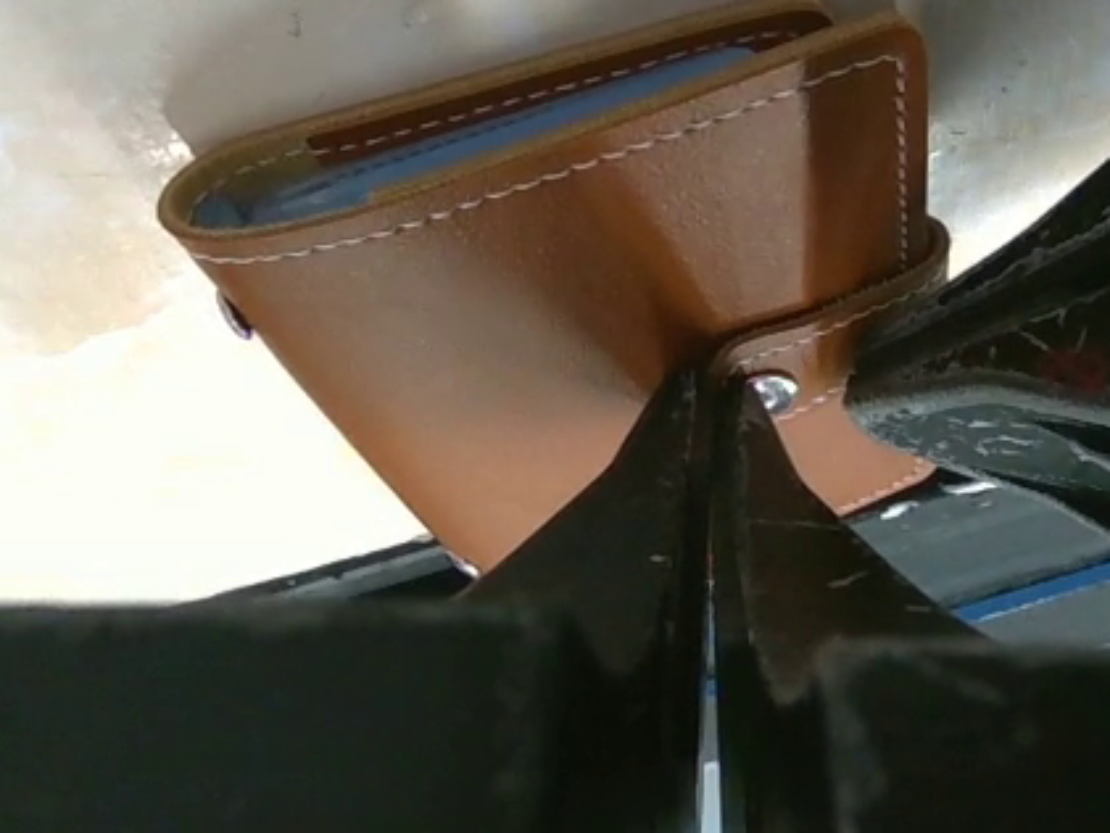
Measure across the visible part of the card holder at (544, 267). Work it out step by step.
Physical size ≈ 7.6 cm
Edges: (303, 387), (870, 16)
Size in pixels = √((870 - 303)² + (387 - 16)²) = 678 px
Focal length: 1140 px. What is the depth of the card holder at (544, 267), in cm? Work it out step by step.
Depth = focal length · physical size / size in pixels = 1140 · 7.6 / 678 = 12.8 cm
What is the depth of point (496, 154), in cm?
11.3
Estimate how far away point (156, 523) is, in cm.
17.4
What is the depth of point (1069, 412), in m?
0.100
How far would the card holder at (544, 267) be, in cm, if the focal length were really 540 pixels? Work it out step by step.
Depth = focal length · physical size / size in pixels = 540 · 7.6 / 678 = 6.1 cm
